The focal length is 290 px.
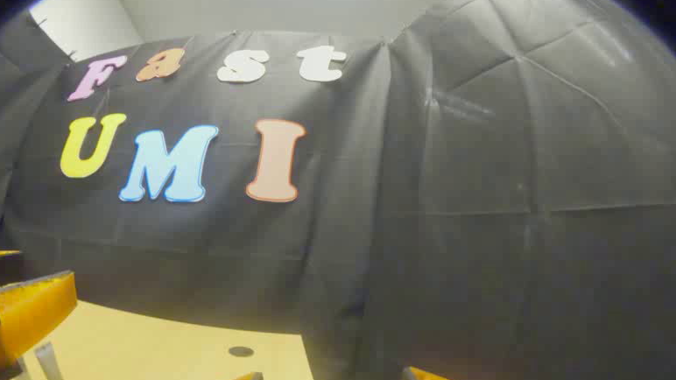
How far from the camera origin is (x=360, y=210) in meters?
0.885

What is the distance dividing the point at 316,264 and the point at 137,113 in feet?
2.919

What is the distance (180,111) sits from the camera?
2.885ft

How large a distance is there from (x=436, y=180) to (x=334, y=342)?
0.610 meters

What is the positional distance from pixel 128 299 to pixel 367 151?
92.4 centimetres

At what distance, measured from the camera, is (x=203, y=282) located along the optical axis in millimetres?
728

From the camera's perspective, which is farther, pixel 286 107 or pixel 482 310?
pixel 286 107

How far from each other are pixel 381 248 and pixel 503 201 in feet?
1.346

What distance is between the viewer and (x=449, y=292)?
59.7cm

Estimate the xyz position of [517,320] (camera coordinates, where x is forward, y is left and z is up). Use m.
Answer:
(0.433, -0.363, -0.256)

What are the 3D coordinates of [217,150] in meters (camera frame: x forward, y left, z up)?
(0.859, 0.370, 0.162)

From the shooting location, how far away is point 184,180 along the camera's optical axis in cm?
81.1

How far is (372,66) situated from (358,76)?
0.092m

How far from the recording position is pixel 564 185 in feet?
1.459

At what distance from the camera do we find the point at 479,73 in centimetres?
71.5

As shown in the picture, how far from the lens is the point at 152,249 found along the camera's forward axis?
721mm

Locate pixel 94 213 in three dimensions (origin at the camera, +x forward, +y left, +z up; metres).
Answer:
(0.697, 0.786, -0.014)

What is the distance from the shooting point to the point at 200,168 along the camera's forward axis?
2.728 feet

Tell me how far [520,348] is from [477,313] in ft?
0.455

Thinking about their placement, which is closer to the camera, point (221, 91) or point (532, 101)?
point (532, 101)

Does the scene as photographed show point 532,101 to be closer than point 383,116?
Yes

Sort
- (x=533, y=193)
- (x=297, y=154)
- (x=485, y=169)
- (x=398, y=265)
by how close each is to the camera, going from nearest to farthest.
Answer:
(x=533, y=193) → (x=485, y=169) → (x=398, y=265) → (x=297, y=154)

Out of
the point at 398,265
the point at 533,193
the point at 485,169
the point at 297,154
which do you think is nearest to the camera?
the point at 533,193
